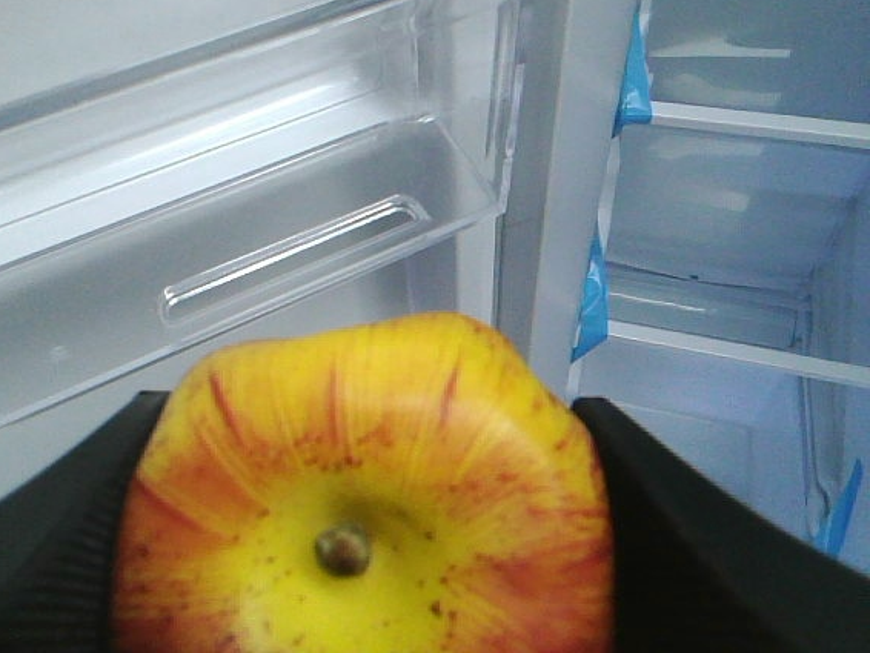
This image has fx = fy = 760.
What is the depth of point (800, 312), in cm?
108.5
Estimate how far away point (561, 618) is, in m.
0.063
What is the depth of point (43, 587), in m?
0.072
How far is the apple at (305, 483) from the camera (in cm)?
9.3
